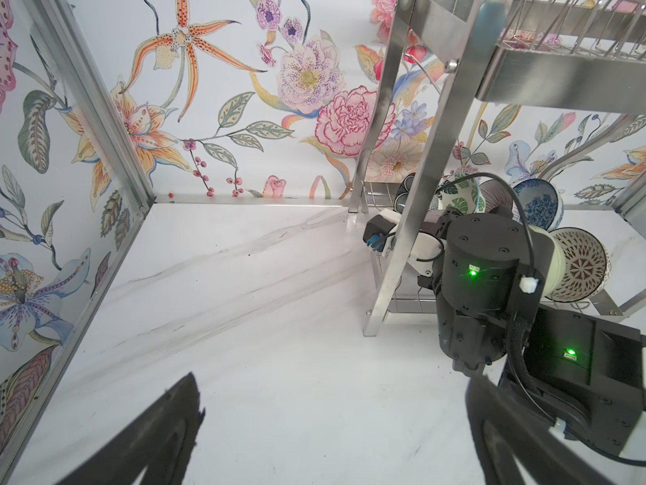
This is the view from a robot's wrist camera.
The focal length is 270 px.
The distance from the camera to pixel (x=536, y=111) is fifty-five centimetres.
From where the picture was taken, pixel (x=205, y=155) is about fifty-six centimetres away.
Pixel (x=576, y=56) and pixel (x=280, y=364) sit about forty-one centimetres from each other.
Between pixel (x=619, y=224) and pixel (x=576, y=56), the nearer to the camera turns out to be pixel (x=576, y=56).
Measured in 3D, the distance from pixel (x=619, y=224) to pixel (x=205, y=155) is ninety-eight centimetres.
The estimated depth of pixel (x=280, y=364) from the camera is thirty-nine centimetres.
